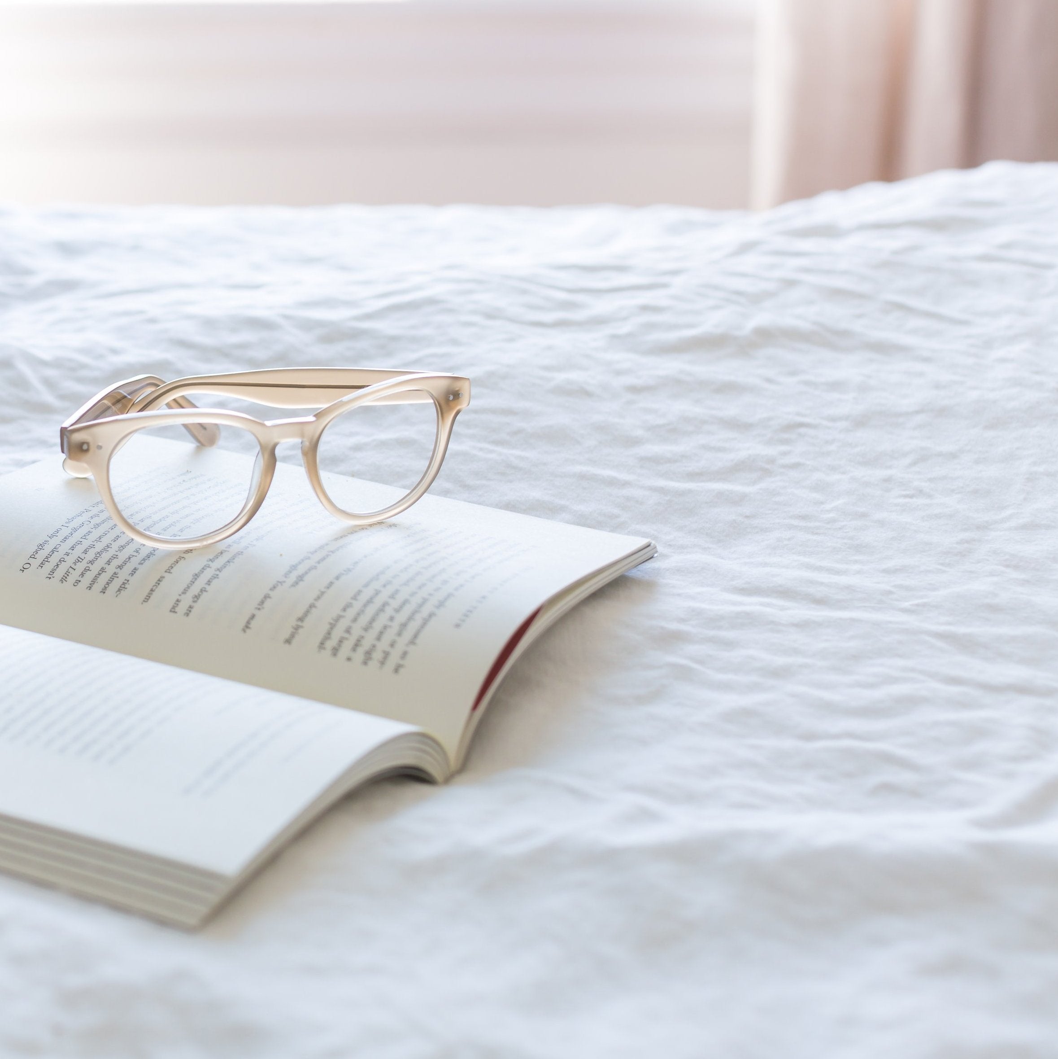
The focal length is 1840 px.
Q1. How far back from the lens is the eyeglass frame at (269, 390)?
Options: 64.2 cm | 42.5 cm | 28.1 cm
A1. 64.2 cm

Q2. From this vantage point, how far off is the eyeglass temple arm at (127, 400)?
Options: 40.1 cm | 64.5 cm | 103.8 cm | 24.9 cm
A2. 64.5 cm

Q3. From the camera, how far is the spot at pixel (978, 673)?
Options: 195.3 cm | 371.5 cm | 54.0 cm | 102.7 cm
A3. 54.0 cm

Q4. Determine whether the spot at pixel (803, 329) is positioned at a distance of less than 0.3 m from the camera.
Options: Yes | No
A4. No

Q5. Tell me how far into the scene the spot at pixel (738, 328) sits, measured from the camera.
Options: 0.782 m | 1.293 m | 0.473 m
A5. 0.782 m

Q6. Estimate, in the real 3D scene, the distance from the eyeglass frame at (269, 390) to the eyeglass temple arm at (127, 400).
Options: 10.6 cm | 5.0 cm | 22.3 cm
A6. 5.0 cm

